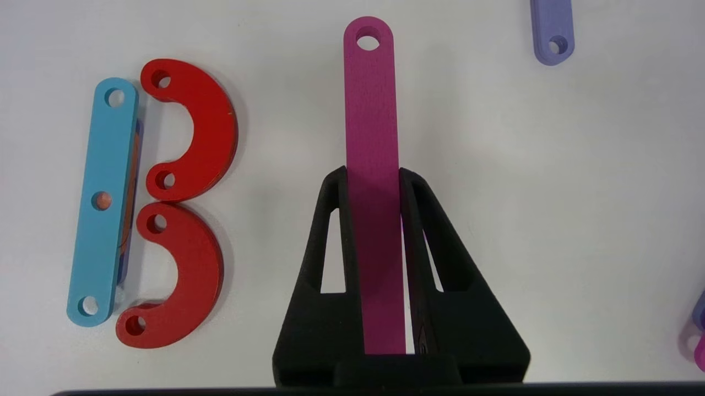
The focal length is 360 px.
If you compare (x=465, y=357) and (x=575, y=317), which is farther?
(x=575, y=317)

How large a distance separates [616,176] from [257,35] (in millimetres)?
204

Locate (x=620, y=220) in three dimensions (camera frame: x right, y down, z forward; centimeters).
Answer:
(14.4, 1.3, 18.6)

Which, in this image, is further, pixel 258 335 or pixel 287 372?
pixel 258 335

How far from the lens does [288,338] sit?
2.74 inches

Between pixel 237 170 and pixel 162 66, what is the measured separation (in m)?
0.063

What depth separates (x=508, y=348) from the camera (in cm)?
6.7

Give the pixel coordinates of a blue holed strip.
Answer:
[105, 198]

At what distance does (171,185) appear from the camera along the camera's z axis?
7.12 inches

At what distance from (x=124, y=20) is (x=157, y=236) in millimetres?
116

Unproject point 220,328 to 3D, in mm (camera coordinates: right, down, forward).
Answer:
(-65, 67, 178)

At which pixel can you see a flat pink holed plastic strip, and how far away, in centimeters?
(369, 110), 12.2 centimeters

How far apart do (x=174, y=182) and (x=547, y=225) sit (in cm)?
19.1

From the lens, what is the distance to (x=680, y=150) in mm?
189

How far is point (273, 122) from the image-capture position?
0.604 ft

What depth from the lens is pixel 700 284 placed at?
186 millimetres

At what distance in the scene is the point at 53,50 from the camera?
184 millimetres

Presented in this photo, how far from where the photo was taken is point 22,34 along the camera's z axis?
0.184m
